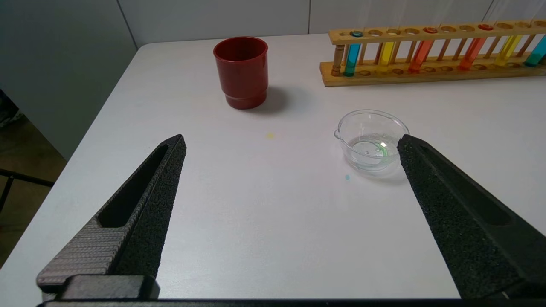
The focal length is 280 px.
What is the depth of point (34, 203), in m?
1.291
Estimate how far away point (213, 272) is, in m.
0.276
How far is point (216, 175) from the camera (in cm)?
35.8
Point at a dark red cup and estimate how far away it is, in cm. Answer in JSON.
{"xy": [239, 51], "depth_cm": 45.1}
